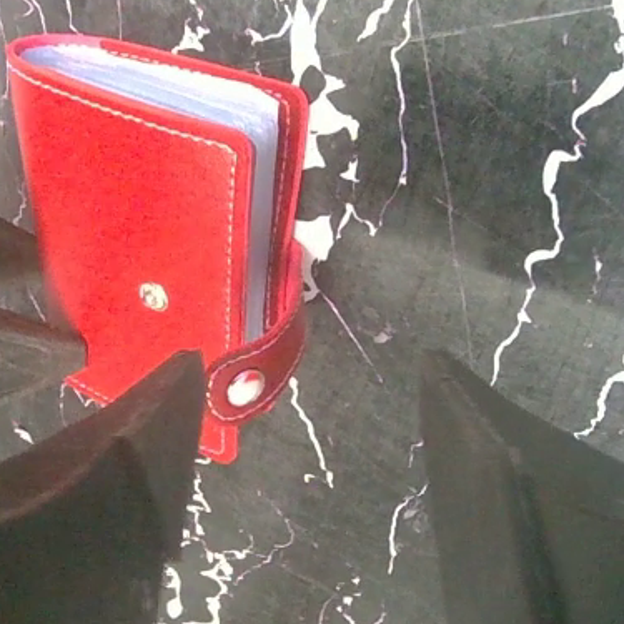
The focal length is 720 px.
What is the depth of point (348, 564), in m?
0.250
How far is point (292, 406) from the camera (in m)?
0.224
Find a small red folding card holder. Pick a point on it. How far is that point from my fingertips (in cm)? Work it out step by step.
Where the fingertips would meet: at (280, 357), depth ≈ 14.9 cm
Small red folding card holder: at (163, 182), depth ≈ 16.2 cm
Ahead = object depth - fingertip depth = 16.2 - 14.9 = 1.3 cm
Right of the fingertips ≈ -2.7 cm
Down from the fingertips ≈ -3.8 cm
Straight-line distance = sqrt(ahead^2 + right^2 + down^2) = sqrt(1.3^2 + (-2.7)^2 + (-3.8)^2) = 4.8 cm
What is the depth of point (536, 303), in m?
0.173
